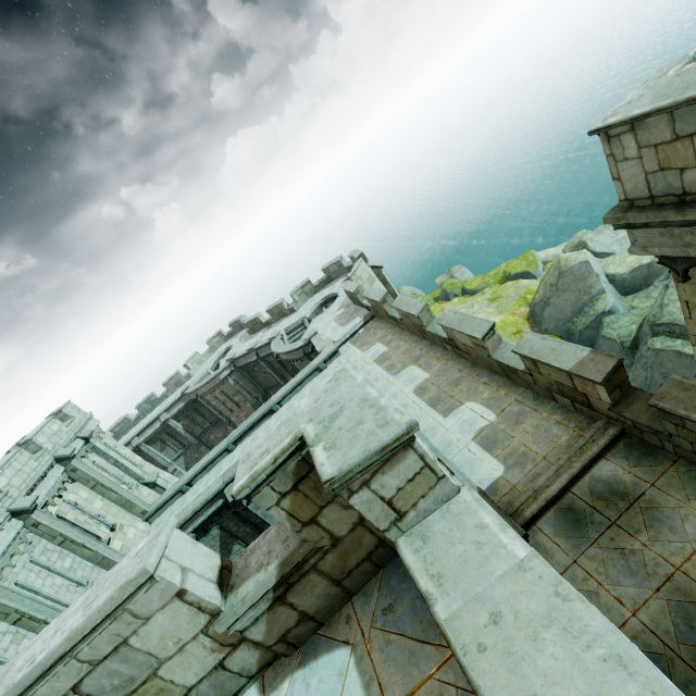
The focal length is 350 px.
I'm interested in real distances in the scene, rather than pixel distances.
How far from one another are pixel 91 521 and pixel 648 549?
2029 cm

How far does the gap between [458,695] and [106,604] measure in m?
2.53

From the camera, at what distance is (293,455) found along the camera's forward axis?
2.62 meters

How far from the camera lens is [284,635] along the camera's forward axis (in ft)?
10.1

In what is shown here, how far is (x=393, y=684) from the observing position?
2521mm

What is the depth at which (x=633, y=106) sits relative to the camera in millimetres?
4203

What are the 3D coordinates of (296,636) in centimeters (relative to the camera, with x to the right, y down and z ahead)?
(-46, 257, 310)

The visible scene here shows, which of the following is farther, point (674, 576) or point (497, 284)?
point (497, 284)

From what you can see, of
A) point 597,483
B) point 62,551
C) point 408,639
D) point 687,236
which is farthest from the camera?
point 62,551

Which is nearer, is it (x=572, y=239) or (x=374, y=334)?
(x=374, y=334)

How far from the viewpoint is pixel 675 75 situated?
396cm

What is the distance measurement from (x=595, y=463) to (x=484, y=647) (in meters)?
7.19

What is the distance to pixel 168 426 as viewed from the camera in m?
35.4

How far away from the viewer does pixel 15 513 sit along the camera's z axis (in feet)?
43.3

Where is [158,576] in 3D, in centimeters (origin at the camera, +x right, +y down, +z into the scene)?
(-143, 172, 262)

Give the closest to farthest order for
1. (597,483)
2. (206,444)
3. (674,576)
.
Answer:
(674,576) → (597,483) → (206,444)

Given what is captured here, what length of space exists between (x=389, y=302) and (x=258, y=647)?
594 inches

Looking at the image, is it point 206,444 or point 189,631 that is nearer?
point 189,631

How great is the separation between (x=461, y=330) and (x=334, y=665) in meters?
9.33

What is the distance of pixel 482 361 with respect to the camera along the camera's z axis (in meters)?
11.4

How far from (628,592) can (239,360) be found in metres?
30.7

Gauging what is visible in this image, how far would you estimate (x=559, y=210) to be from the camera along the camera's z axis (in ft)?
208

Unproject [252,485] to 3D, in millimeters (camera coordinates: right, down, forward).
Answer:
(-702, 1015, 2568)
